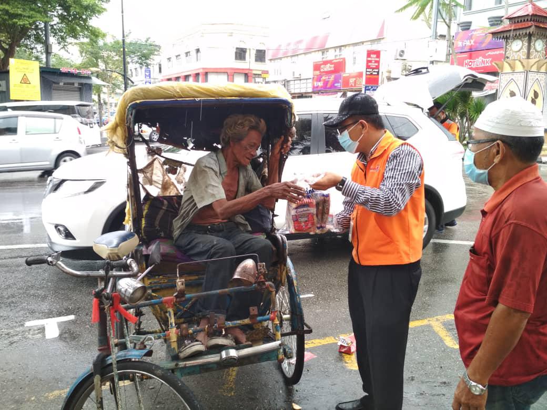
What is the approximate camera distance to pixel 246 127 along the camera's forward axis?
10.7 feet

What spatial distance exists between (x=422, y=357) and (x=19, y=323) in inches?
135

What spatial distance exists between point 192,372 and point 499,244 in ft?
5.80

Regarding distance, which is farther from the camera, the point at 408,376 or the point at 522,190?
the point at 408,376

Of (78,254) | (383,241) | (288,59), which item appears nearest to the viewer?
(383,241)

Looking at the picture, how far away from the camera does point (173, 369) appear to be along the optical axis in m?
2.51

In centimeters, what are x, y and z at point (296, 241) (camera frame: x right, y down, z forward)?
(34, 53, 680)

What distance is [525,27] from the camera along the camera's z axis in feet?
47.1

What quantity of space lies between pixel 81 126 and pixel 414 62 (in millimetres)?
22755

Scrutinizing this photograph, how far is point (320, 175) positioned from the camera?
2514 mm

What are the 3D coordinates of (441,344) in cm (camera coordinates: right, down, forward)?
(137, 113, 379)

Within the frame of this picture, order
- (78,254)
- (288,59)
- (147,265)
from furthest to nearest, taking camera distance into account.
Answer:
(288,59), (78,254), (147,265)

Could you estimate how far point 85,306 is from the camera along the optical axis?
14.7ft

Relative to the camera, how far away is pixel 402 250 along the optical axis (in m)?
2.38

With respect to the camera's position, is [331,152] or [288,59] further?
[288,59]

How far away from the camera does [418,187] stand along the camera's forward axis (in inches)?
94.6

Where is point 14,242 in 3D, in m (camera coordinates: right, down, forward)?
(-3.56, 0.52, 6.41)

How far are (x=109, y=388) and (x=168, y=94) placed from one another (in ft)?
5.35

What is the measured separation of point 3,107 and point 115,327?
1562cm

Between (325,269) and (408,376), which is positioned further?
(325,269)

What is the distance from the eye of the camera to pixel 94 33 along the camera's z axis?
22844 mm

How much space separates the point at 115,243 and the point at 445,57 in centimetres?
1906

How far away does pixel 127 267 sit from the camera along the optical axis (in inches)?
91.3
